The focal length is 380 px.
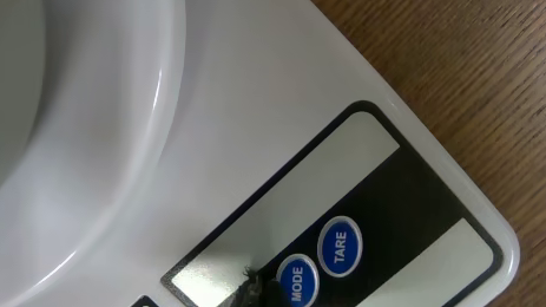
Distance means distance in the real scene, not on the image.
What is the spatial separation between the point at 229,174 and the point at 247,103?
0.058 ft

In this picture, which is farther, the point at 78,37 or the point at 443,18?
the point at 443,18

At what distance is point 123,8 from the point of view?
7.9 cm

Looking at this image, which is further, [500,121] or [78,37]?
[500,121]

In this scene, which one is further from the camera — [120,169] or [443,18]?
[443,18]

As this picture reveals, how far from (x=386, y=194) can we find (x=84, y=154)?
0.070 metres

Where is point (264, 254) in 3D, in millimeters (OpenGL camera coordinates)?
(-2, -25, -95)

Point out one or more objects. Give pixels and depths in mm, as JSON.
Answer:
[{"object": "blue MODE button", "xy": [295, 282], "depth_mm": 96}, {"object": "TARE button", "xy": [340, 246], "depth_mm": 94}]

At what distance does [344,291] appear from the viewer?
96mm

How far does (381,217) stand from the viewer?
0.093 metres

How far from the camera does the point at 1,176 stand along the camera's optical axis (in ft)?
0.264

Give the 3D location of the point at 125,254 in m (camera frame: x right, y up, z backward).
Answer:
(-0.037, -0.026, -0.096)

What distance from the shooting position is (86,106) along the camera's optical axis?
0.081m

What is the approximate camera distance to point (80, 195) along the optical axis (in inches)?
3.31

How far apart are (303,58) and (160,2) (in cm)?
3.3

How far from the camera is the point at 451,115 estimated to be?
10.9 centimetres

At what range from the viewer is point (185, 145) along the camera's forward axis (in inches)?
3.65
